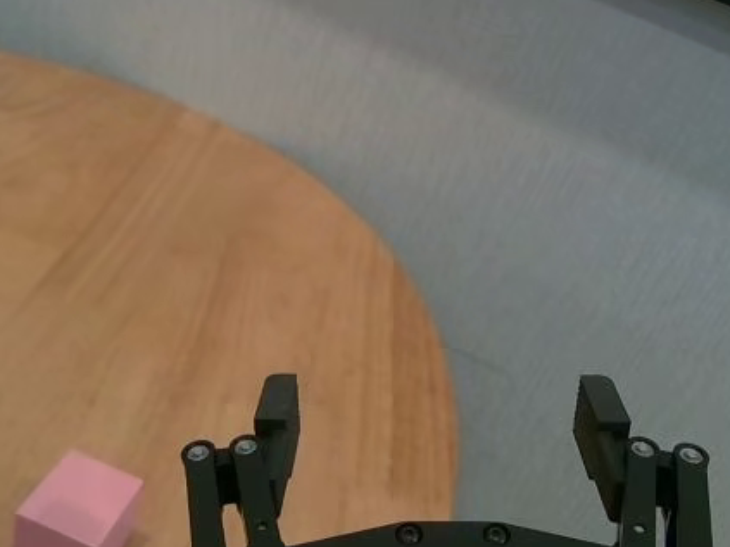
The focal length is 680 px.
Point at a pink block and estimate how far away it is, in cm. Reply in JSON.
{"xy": [73, 525], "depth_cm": 22.4}
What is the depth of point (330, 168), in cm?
58.6
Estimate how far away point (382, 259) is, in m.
0.491
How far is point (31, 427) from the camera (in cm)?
28.4
